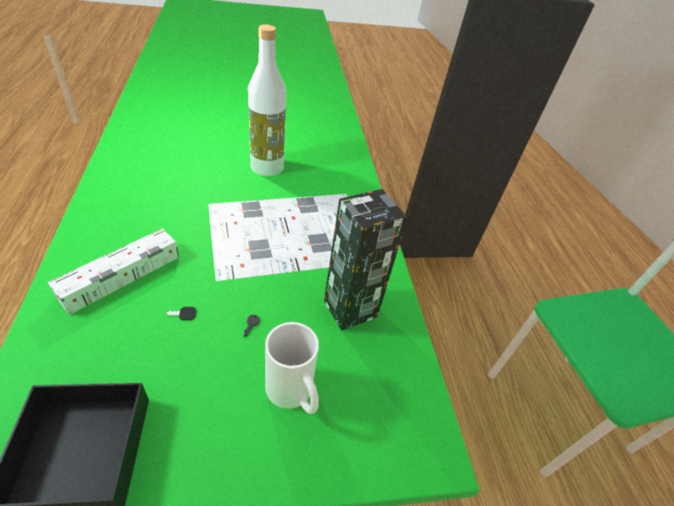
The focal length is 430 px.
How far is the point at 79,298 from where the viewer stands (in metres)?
0.66

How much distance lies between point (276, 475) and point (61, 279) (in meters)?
0.44

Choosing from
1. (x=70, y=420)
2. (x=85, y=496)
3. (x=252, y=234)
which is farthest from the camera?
(x=252, y=234)

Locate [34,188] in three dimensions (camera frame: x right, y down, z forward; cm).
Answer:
(-156.6, -33.4, 222.4)

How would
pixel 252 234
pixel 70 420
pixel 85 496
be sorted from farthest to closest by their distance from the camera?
1. pixel 252 234
2. pixel 70 420
3. pixel 85 496

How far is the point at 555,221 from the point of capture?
2545mm

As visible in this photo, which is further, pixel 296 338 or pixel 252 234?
pixel 252 234

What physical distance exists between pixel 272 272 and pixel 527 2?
1256 millimetres

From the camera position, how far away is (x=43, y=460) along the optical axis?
0.52 meters

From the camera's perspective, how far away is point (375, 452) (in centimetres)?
57.0

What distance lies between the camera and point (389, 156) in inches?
111.75

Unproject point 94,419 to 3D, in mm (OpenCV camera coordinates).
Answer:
(-313, 215, 555)

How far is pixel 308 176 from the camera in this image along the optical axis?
0.99 metres

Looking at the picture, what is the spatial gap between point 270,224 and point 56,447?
0.49m

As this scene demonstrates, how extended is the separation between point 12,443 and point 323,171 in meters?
0.74

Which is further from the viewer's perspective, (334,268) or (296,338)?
(334,268)

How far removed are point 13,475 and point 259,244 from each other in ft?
1.56

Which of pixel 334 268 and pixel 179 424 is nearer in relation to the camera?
pixel 179 424

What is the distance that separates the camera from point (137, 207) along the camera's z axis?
85.0cm

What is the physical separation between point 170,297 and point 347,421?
34.9 centimetres

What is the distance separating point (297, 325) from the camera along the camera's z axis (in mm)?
567

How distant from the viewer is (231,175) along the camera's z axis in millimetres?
957

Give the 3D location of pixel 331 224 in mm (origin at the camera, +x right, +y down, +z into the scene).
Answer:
(-11, -58, 880)
